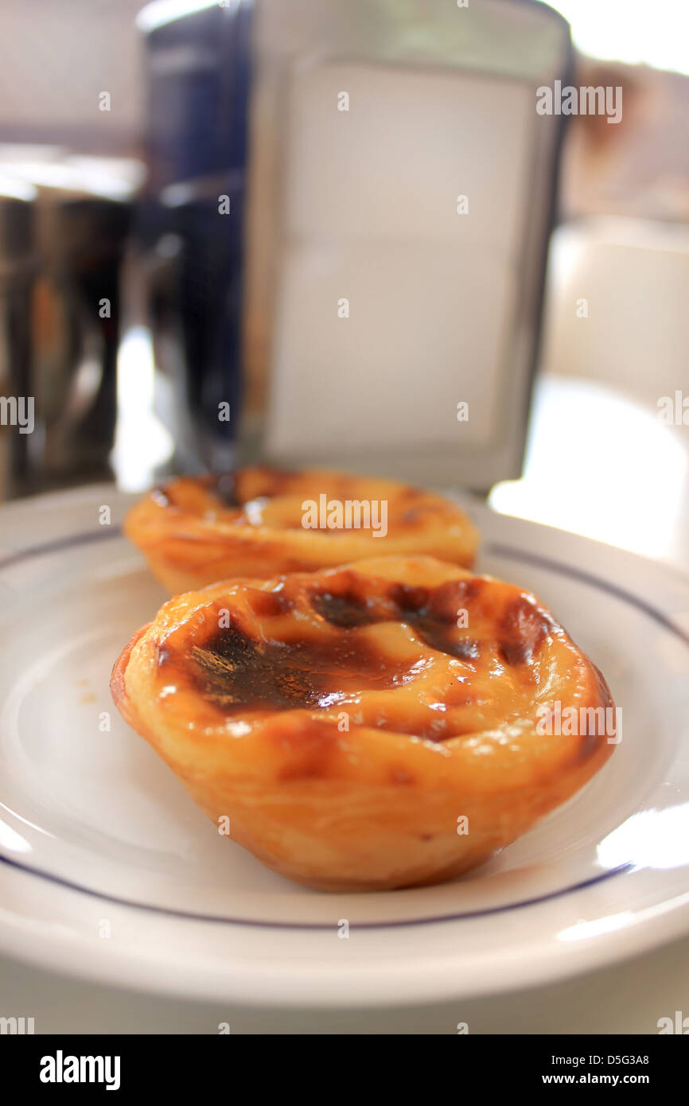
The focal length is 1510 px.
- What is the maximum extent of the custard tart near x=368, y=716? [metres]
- Measured end to end, the custard tart near x=368, y=716 is approximately 0.075 m.
